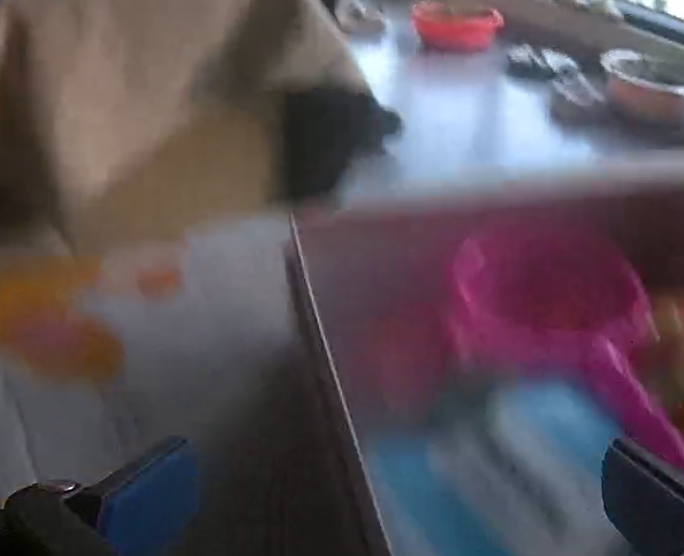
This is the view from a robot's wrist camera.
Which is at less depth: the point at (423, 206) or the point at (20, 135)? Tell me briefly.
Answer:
It looks like the point at (423, 206) is nearer.
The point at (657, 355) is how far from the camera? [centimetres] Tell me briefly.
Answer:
23.9 cm, roughly.
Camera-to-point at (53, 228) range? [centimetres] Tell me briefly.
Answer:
It's roughly 56.7 cm from the lens.
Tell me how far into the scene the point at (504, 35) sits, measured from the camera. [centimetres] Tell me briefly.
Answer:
Looks like 262.4 cm.
